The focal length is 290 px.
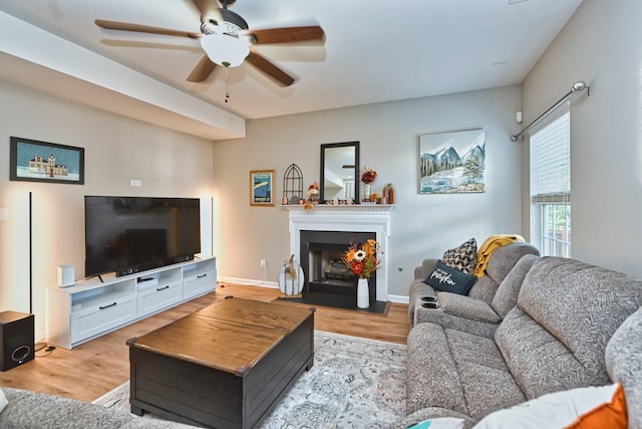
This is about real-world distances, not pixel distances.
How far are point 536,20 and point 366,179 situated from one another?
7.27 feet

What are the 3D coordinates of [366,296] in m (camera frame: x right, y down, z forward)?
(0.58, 1.05, 3.68)

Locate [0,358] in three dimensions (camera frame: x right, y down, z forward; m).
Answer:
(-2.48, 1.11, 2.24)

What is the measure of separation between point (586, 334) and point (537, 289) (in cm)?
47

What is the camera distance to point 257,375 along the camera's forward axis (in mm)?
1606

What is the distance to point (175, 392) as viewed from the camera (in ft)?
5.41

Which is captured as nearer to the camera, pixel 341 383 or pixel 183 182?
pixel 341 383

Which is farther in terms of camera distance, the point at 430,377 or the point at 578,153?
the point at 578,153

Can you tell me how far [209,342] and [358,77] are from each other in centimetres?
290

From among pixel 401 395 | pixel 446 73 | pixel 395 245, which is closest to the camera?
pixel 401 395

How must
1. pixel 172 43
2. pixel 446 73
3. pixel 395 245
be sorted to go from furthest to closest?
pixel 395 245
pixel 446 73
pixel 172 43

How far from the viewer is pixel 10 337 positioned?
7.43 ft

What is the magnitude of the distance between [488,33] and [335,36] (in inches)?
49.5

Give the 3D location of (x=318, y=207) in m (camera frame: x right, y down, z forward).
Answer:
(-0.04, -0.10, 4.18)

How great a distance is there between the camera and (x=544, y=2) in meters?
2.04

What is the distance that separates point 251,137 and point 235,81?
1489mm

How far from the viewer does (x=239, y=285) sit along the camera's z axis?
4.75m

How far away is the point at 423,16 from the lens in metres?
2.16

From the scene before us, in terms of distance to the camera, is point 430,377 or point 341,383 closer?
point 430,377

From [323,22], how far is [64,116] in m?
2.85

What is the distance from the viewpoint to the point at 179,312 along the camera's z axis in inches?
139

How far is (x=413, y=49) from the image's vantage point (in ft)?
8.57

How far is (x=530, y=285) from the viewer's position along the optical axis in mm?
1672
